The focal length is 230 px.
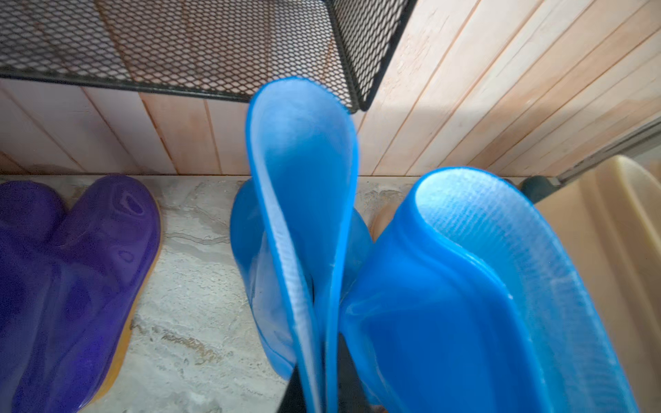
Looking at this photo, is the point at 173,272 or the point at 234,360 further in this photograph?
the point at 173,272

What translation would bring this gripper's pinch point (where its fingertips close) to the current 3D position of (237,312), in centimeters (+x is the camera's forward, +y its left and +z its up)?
(20.2, 11.2, -7.2)

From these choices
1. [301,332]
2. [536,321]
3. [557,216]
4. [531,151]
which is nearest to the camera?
[301,332]

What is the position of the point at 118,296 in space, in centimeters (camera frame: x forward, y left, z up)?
(23.7, 21.2, -8.2)

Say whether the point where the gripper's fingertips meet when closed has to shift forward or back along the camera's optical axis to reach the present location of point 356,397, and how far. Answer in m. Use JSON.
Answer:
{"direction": "back", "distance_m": 0.034}

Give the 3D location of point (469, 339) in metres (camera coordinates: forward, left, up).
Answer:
(0.096, -0.060, -0.050)

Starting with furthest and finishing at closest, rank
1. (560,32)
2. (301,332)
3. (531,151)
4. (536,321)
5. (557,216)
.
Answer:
(531,151) → (560,32) → (557,216) → (536,321) → (301,332)

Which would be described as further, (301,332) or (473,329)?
(473,329)

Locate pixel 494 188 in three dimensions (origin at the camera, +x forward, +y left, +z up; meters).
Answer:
(0.097, -0.071, 0.009)

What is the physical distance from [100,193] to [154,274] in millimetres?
110

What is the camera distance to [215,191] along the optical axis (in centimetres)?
35.7

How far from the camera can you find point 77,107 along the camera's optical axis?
0.840 ft

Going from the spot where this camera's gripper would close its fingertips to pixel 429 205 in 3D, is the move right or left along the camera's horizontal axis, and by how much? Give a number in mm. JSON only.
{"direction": "right", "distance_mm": 42}

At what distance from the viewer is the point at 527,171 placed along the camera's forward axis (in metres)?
0.549

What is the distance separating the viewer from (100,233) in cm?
25.5

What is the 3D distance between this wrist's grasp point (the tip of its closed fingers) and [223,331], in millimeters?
244

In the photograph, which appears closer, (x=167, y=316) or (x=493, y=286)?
(x=493, y=286)

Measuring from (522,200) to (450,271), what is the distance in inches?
1.56

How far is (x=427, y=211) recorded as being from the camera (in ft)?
0.303

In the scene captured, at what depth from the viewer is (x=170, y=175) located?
0.353 meters

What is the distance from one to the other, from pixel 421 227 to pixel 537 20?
0.328 meters

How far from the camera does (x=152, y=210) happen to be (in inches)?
11.69

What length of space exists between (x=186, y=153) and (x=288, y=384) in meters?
0.353

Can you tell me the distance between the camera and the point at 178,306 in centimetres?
28.5

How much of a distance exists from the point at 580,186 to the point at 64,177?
1.788ft

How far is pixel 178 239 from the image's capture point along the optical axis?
317 mm

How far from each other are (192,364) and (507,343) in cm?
30.9
